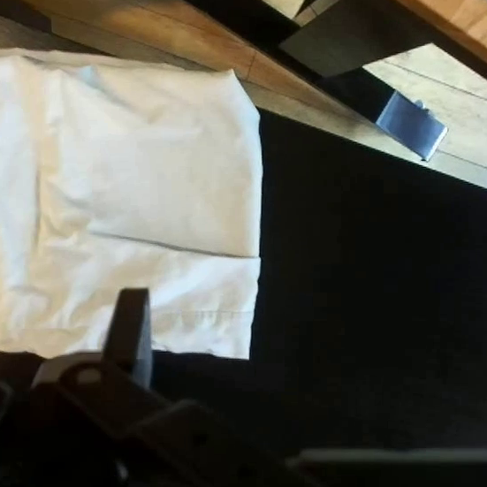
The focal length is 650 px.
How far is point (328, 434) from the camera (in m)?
0.595
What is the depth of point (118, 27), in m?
1.284
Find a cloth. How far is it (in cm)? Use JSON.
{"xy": [9, 183], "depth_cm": 51.9}
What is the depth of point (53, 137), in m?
0.520
